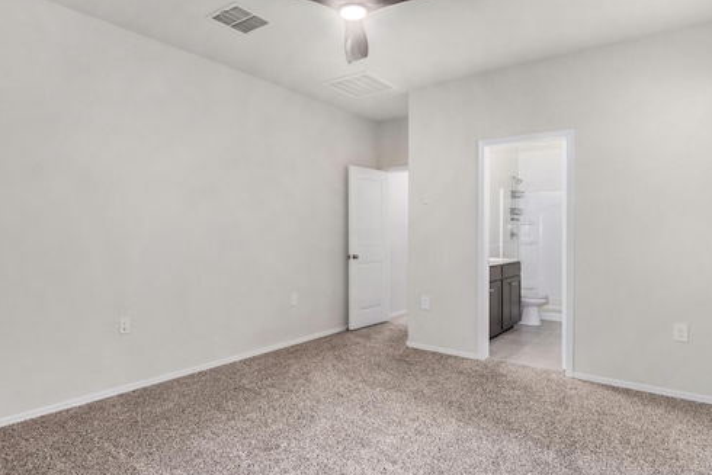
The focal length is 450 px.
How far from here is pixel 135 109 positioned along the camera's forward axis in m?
3.36

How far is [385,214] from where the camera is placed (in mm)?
5708

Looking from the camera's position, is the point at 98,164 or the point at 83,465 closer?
the point at 83,465

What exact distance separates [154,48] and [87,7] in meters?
0.54

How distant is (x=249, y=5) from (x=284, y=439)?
104 inches

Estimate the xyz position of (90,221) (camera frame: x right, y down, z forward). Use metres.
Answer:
(-1.81, -0.11, 3.10)

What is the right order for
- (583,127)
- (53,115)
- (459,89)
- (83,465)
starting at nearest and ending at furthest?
(83,465) → (53,115) → (583,127) → (459,89)

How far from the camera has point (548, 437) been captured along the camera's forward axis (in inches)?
97.4

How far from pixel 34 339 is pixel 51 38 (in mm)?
1906

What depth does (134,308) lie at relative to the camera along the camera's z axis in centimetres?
334

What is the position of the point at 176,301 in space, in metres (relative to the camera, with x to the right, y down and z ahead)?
(-1.43, 0.51, 3.61)

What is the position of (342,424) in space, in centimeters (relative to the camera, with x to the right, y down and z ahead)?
(-8, 112, 268)

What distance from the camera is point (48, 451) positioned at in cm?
239

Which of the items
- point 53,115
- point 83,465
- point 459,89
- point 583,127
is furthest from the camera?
point 459,89

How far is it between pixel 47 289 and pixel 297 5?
2.40 meters

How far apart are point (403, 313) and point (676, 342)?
354 cm

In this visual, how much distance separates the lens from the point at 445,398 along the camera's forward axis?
3082 millimetres

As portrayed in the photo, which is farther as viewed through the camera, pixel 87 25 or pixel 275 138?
pixel 275 138

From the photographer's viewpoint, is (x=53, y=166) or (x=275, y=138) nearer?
(x=53, y=166)

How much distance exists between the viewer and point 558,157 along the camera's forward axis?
6.23 m

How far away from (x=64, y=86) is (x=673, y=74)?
4.15 metres

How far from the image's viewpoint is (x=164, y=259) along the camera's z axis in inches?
140

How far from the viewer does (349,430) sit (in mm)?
2600
